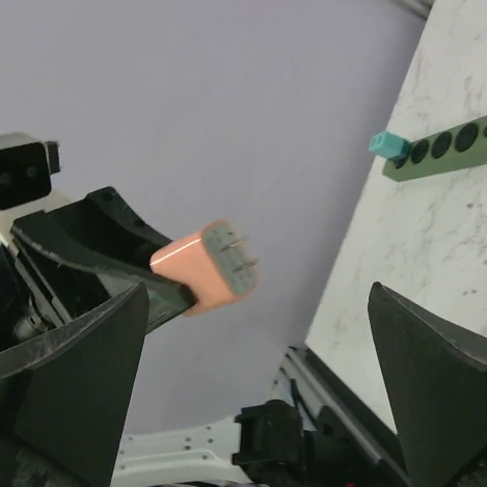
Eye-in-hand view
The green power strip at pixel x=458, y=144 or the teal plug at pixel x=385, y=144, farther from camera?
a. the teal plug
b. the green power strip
a
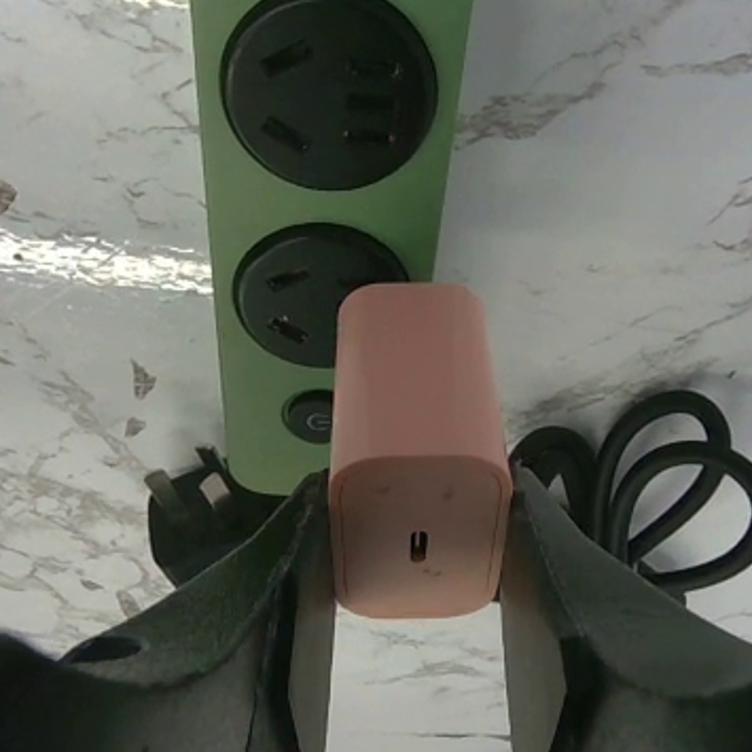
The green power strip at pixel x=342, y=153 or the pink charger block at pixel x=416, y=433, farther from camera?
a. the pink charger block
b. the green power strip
b
